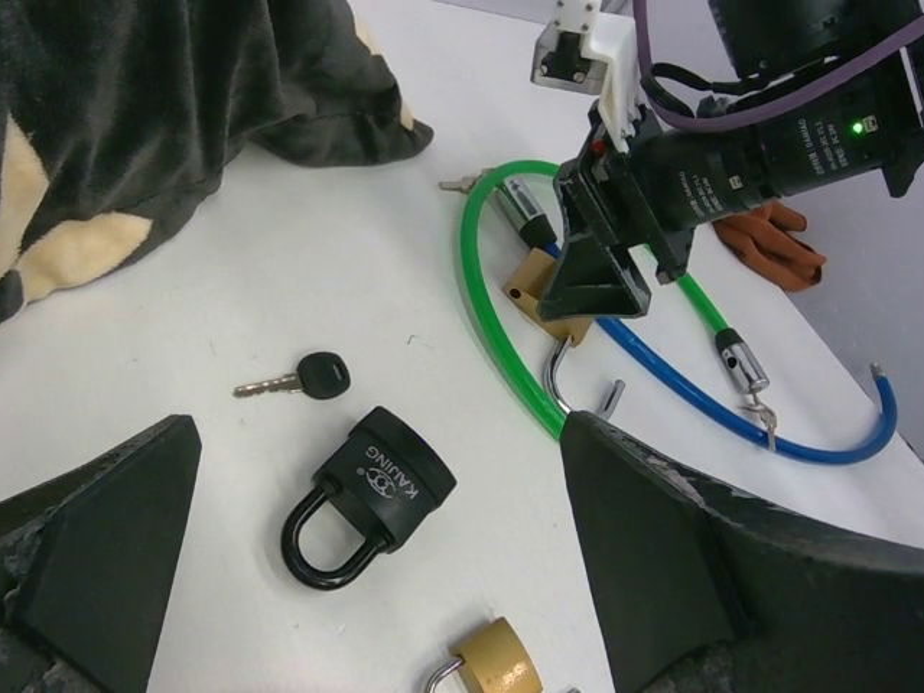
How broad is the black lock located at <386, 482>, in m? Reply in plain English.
About 0.050 m, judging by the image.

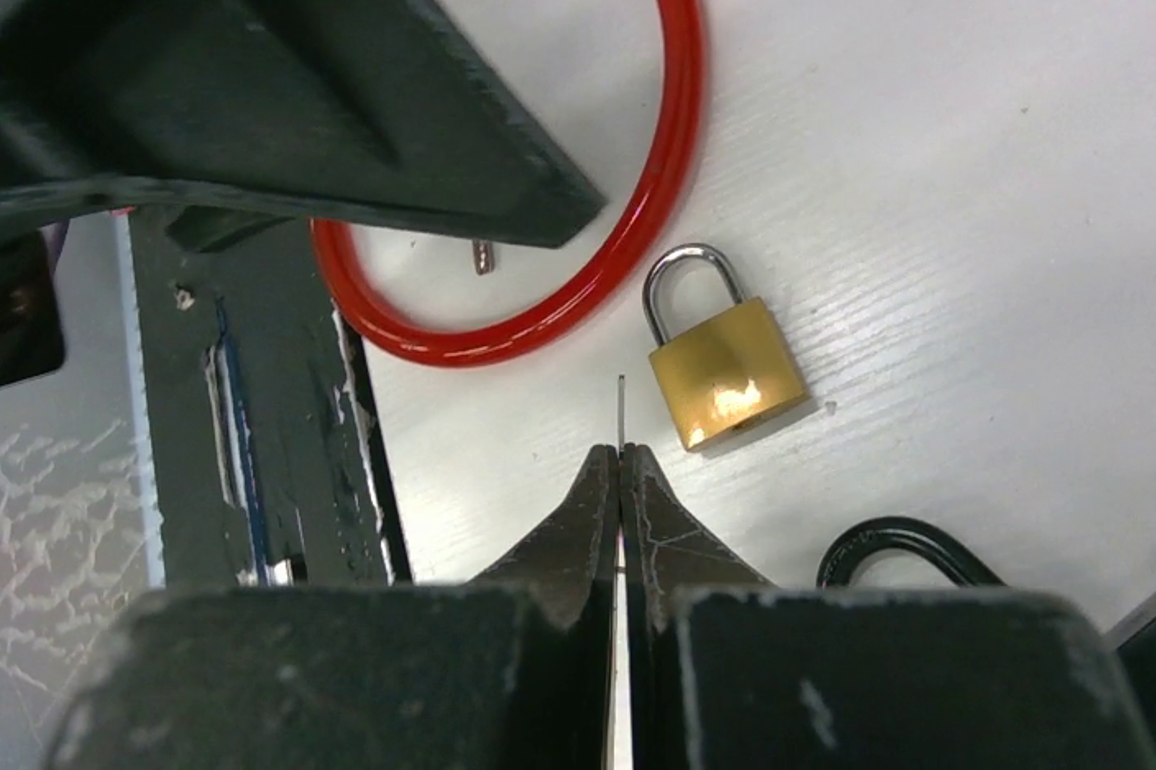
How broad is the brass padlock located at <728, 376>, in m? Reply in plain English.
About 0.036 m, judging by the image.

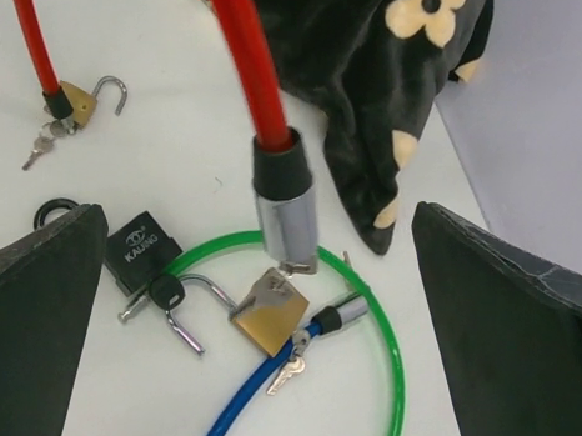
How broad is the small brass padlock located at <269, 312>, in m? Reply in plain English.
About 0.053 m, judging by the image.

